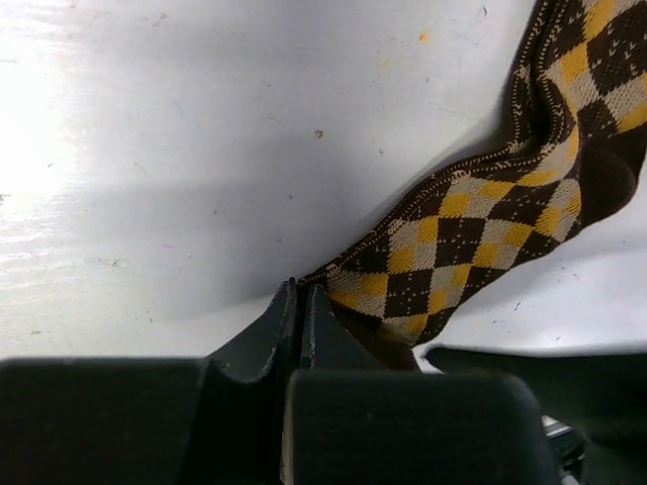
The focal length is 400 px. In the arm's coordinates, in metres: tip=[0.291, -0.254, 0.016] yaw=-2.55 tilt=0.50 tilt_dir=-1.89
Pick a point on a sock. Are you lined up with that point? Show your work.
Sock: at (495, 211)
Where the gripper would land: (298, 279)
Error right in the image ≈ 0.079 m
Error up in the image ≈ 0.021 m
Image right, in the arm's axes = (cos(yaw), sin(yaw)) = (cos(-2.55), sin(-2.55)) = (-0.830, -0.558)
Image up, in the arm's axes = (-sin(yaw), cos(yaw)) = (0.558, -0.830)
Move = error right * image right + error up * image up = 0.079 * (-0.830, -0.558) + 0.021 * (0.558, -0.830) = (-0.054, -0.062) m
Target = tip + move = (0.291, -0.254) + (-0.054, -0.062) = (0.237, -0.316) m
Distance to move = sqrt((-0.054)^2 + (-0.062)^2) = 0.082 m
Lined up (within 0.02 m)? 0.082 >= 0.02, so no
